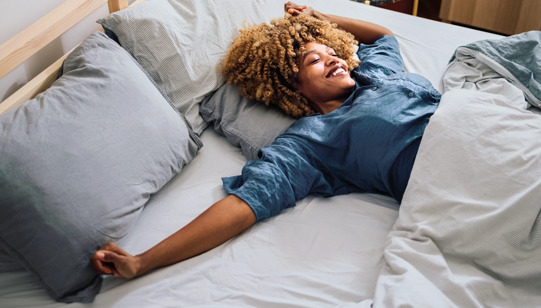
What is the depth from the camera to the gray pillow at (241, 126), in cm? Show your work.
Opposite edges: (217, 89), (273, 141)
Real size parallel to the image plane: about 25.4 cm
Size in pixels = sqrt((273 - 217)^2 + (141 - 89)^2) = 76 px
Focal length: about 400 px
Depth = focal length * real size / size in pixels = 400 * 25.4 / 76 = 133.7 cm
